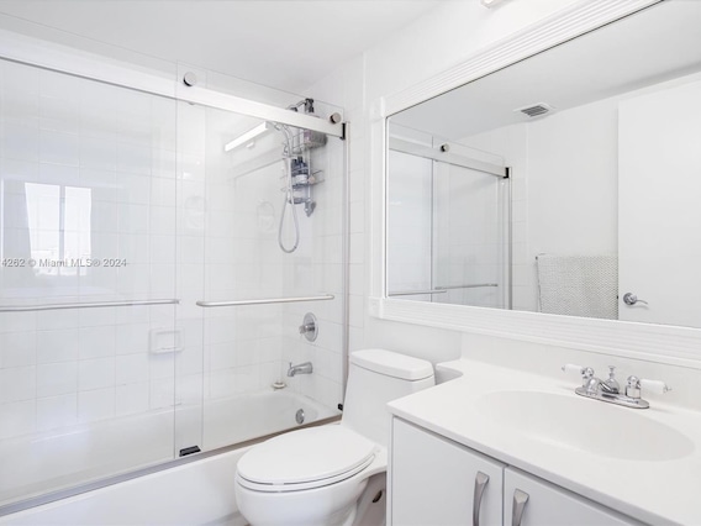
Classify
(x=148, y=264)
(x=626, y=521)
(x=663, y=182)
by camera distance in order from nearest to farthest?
1. (x=626, y=521)
2. (x=663, y=182)
3. (x=148, y=264)

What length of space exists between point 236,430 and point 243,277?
0.76 meters

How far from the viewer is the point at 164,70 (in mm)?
2074

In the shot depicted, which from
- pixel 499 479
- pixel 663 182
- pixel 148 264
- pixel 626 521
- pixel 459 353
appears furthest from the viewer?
pixel 148 264

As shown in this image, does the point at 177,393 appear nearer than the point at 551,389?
No

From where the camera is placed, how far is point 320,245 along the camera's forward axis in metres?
2.24

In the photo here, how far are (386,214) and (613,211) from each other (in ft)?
3.47

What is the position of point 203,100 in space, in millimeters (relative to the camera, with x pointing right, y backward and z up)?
(-690, -1839, 762)

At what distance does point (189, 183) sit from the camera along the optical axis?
6.27 feet

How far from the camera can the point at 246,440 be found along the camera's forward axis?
6.20ft

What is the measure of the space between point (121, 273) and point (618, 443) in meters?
2.06

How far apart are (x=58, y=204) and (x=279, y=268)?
39.6 inches

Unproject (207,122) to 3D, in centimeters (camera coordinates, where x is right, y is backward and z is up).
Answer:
(-69, -189, 68)

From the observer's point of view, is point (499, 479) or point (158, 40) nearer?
point (499, 479)

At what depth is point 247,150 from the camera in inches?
79.4

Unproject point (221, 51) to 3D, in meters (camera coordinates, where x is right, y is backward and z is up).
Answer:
(-0.72, -2.20, 1.19)

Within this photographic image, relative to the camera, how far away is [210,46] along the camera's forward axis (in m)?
2.16

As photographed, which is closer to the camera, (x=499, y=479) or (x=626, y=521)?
(x=626, y=521)

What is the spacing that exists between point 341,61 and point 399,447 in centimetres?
207

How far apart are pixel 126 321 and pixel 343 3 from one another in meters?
1.86

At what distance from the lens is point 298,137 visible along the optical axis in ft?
7.11

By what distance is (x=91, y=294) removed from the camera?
1.85 m

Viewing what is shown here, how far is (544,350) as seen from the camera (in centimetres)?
130
